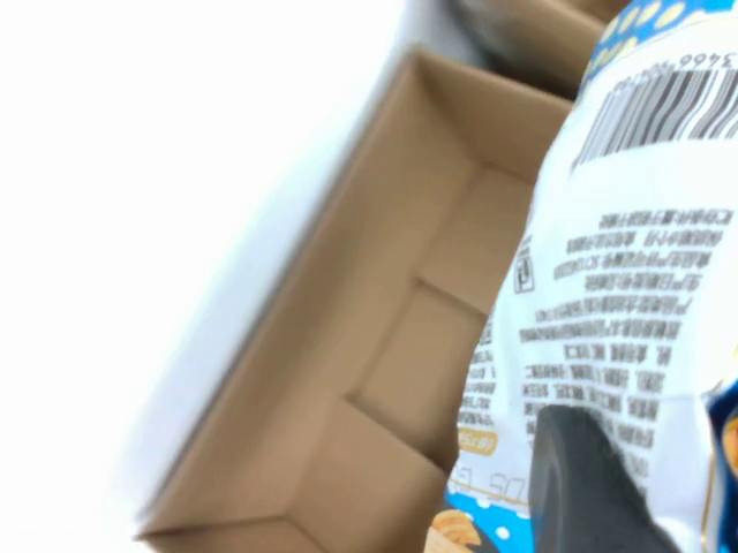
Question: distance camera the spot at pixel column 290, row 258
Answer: Around 39.3 cm.

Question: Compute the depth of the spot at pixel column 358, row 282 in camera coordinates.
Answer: Around 42.6 cm.

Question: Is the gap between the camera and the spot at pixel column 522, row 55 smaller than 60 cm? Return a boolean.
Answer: True

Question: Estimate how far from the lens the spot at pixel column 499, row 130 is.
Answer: Around 41.2 cm.

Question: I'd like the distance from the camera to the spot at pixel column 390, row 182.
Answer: Around 40.2 cm.

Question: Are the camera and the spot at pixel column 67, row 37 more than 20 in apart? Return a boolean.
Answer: False

